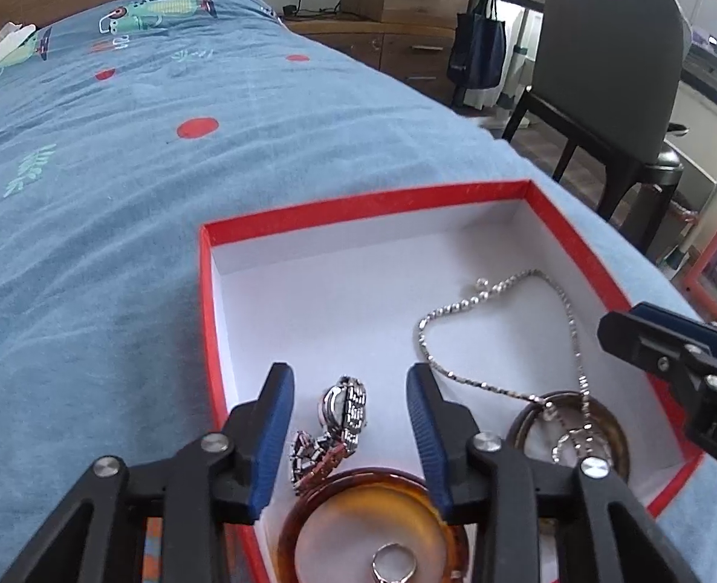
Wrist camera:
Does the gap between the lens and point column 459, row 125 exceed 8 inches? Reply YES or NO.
YES
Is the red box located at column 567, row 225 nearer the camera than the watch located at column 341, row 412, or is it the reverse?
watch
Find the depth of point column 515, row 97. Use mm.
1484
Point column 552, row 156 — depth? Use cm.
146.5
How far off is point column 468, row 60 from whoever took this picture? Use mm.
1243
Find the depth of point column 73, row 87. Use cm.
42.2
